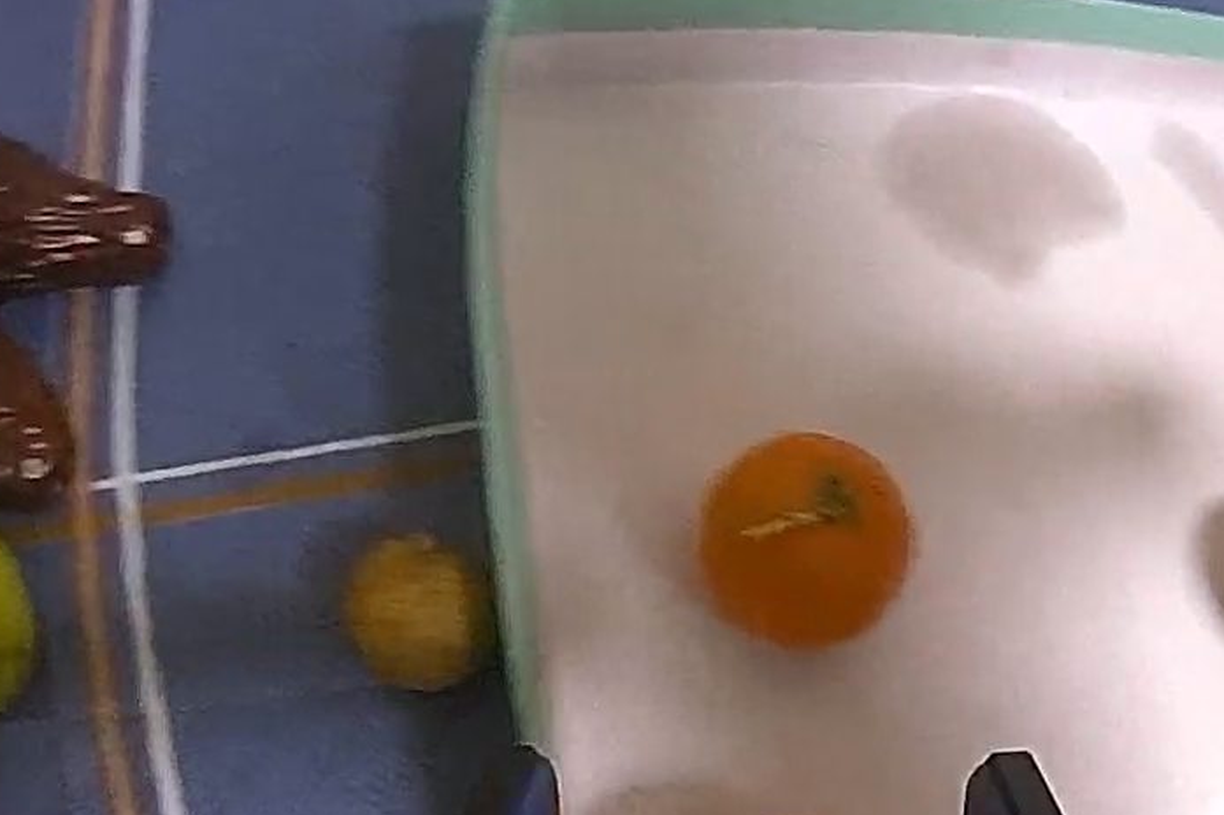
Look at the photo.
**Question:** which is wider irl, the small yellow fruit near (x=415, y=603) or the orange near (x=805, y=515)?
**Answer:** orange

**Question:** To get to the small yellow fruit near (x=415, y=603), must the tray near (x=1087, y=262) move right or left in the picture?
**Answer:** left

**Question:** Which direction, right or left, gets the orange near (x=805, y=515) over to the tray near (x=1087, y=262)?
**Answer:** right

